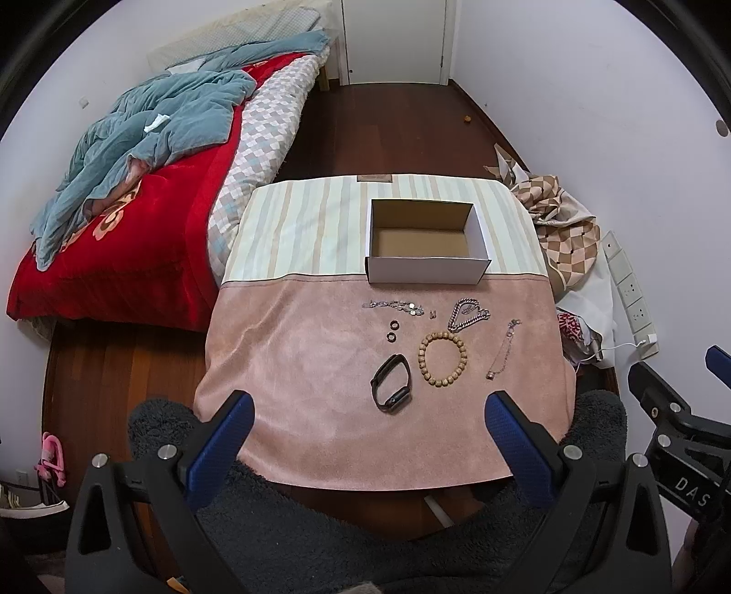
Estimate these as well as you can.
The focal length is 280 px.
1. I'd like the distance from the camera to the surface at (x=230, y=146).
About 576 millimeters
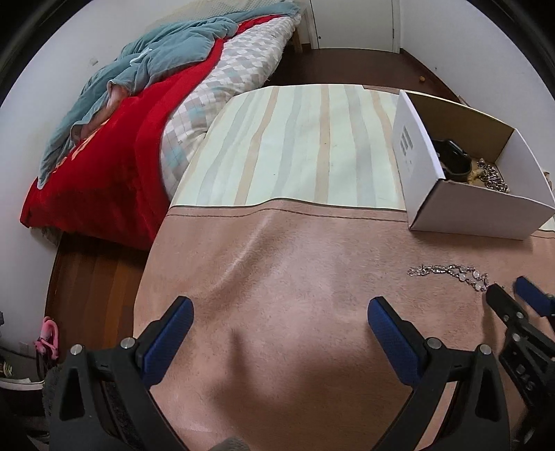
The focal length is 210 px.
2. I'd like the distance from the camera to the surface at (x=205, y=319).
About 155 millimeters
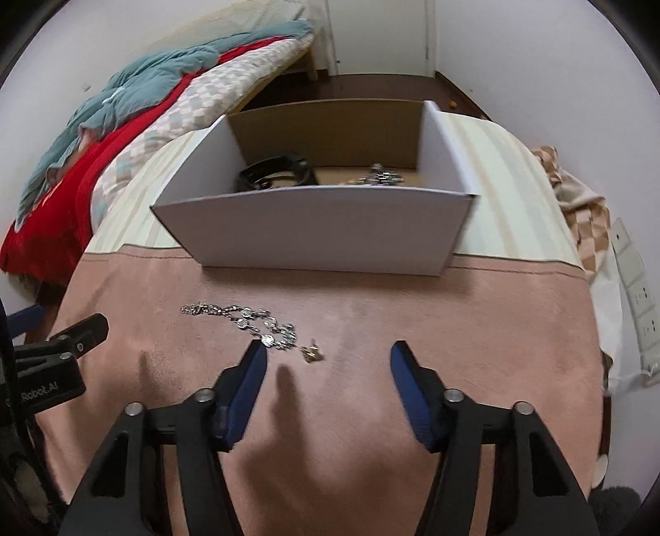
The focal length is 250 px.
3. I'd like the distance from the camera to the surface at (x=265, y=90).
About 1625 millimeters
